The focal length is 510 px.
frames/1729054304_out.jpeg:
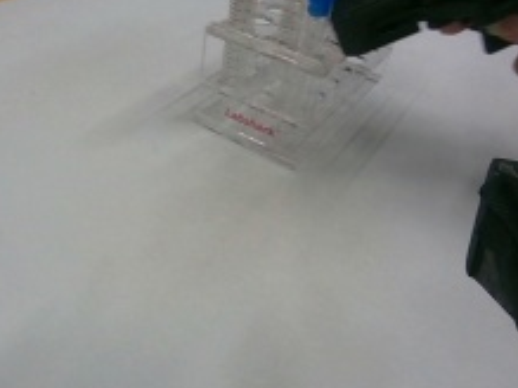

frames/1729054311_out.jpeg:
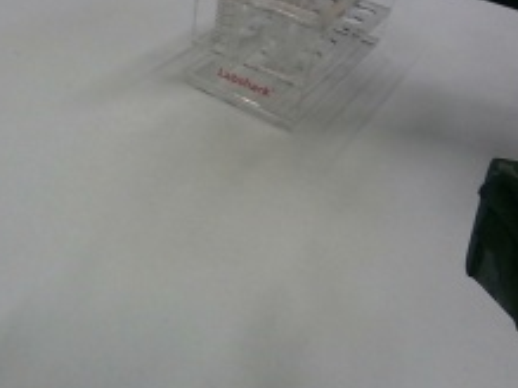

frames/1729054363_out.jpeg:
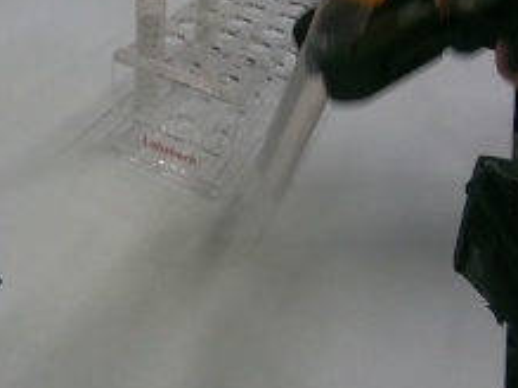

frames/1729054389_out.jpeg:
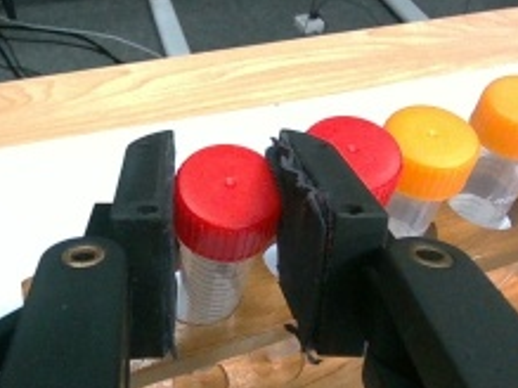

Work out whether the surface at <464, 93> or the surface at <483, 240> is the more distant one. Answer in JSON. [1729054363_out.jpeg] {"answer": "surface at <464, 93>"}
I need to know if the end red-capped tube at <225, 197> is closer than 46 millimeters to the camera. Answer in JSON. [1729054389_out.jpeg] {"answer": false}
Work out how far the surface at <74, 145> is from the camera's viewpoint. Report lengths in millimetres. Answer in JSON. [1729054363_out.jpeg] {"answer_mm": 321}
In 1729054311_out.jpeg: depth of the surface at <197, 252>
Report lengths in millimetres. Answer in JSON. {"answer_mm": 239}
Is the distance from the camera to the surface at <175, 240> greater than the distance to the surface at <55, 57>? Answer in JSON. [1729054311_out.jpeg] {"answer": false}
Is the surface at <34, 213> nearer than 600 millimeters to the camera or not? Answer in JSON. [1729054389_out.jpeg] {"answer": true}
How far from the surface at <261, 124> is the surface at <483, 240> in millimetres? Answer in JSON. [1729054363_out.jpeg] {"answer_mm": 288}
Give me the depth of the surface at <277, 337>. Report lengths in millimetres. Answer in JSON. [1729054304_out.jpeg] {"answer_mm": 241}
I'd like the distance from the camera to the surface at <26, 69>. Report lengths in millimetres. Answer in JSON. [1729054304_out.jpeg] {"answer_mm": 367}
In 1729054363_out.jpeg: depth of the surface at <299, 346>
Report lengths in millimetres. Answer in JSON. {"answer_mm": 253}
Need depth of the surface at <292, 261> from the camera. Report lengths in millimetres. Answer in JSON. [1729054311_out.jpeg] {"answer_mm": 247}
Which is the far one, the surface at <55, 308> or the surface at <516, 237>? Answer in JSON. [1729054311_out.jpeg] {"answer": "surface at <55, 308>"}
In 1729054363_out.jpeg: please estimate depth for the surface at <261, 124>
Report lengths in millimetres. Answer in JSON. {"answer_mm": 373}
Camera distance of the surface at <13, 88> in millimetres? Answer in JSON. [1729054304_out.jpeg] {"answer_mm": 346}
